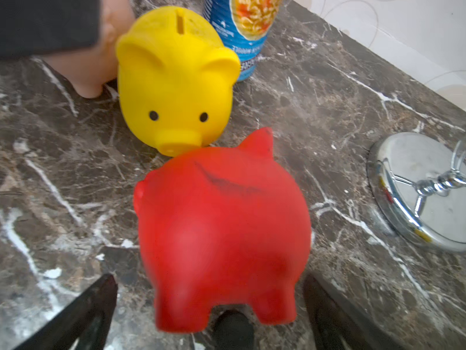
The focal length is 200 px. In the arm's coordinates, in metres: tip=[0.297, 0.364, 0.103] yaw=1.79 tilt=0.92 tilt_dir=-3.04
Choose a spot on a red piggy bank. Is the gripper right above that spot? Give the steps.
Red piggy bank: at (221, 209)
Where the gripper would land: (210, 285)
Error right in the picture ≈ 0.003 m
Error up in the picture ≈ 0.032 m
Picture right, in the arm's axes = (cos(yaw), sin(yaw)) = (cos(1.79), sin(1.79)) = (-0.217, 0.976)
Picture up, in the arm's axes = (-sin(yaw), cos(yaw)) = (-0.976, -0.217)
Move = error right × picture right + error up × picture up = 0.003 × (-0.217, 0.976) + 0.032 × (-0.976, -0.217) = (-0.032, -0.004) m
New position = tip + move = (0.297, 0.364) + (-0.032, -0.004) = (0.265, 0.360) m
Distance to move = √((-0.032)² + (-0.004)²) = 0.032 m
Lined up (within 0.02 m)? 0.032 ≥ 0.02, so no
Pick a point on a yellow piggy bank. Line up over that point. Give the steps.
Yellow piggy bank: at (178, 71)
Where the gripper would land: (210, 285)
Error right in the picture ≈ -0.024 m
Error up in the picture ≈ 0.117 m
Picture right, in the arm's axes = (cos(yaw), sin(yaw)) = (cos(1.79), sin(1.79)) = (-0.217, 0.976)
Picture up, in the arm's axes = (-sin(yaw), cos(yaw)) = (-0.976, -0.217)
Move = error right × picture right + error up × picture up = -0.024 × (-0.217, 0.976) + 0.117 × (-0.976, -0.217) = (-0.109, -0.049) m
New position = tip + move = (0.297, 0.364) + (-0.109, -0.049) = (0.188, 0.315) m
Distance to move = √((-0.109)² + (-0.049)²) = 0.120 m
Lined up before moving (within 0.02 m)? 0.120 ≥ 0.02, so no
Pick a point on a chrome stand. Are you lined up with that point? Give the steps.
Chrome stand: at (417, 162)
Where the gripper would land: (210, 285)
Error right in the picture ≈ 0.271 m
Error up in the picture ≈ 0.124 m
Picture right, in the arm's axes = (cos(yaw), sin(yaw)) = (cos(1.79), sin(1.79)) = (-0.217, 0.976)
Picture up, in the arm's axes = (-sin(yaw), cos(yaw)) = (-0.976, -0.217)
Move = error right × picture right + error up × picture up = 0.271 × (-0.217, 0.976) + 0.124 × (-0.976, -0.217) = (-0.180, 0.238) m
New position = tip + move = (0.297, 0.364) + (-0.180, 0.238) = (0.117, 0.602) m
Distance to move = √((-0.180)² + 0.238²) = 0.298 m
Lined up (within 0.02 m)? 0.298 ≥ 0.02, so no
